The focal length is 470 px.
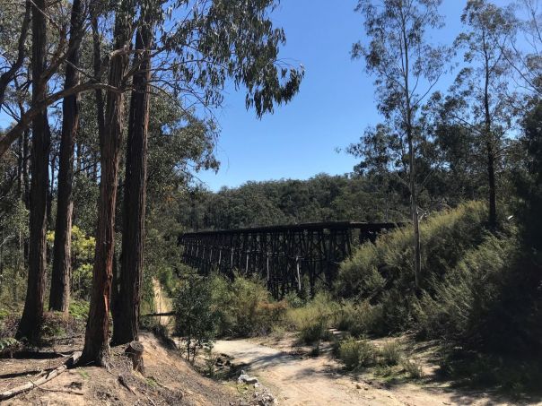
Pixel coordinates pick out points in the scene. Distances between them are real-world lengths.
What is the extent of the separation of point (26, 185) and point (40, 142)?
660 inches

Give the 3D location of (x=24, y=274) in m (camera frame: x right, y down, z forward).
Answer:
(-7.43, 2.16, 14.21)

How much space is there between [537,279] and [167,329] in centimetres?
787

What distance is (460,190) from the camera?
2730 cm

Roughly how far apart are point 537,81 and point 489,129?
6.90ft

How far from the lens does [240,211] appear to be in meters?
72.8

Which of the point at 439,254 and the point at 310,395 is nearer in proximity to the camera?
the point at 310,395

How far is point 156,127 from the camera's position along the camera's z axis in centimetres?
1552

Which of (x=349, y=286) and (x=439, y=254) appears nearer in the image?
(x=439, y=254)

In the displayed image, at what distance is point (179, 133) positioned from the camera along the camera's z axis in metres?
16.0

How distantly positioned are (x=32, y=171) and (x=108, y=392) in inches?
181

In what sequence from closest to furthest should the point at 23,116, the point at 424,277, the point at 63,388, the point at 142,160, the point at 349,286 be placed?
the point at 63,388 → the point at 23,116 → the point at 142,160 → the point at 424,277 → the point at 349,286

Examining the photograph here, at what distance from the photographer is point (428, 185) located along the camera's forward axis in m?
29.4

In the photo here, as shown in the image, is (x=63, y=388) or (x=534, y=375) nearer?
(x=63, y=388)

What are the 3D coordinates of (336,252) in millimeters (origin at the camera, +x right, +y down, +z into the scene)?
(3418, 2593, 24766)

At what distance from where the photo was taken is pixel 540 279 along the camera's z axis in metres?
8.77

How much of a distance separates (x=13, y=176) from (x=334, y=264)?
1647cm

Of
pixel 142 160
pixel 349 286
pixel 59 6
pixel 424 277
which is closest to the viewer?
pixel 142 160

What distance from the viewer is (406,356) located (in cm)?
981

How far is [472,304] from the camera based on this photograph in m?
9.78

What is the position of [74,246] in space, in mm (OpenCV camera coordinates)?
(-5615, 1259, 13500)

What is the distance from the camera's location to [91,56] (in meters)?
12.7

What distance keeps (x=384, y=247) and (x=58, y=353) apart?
46.7 ft
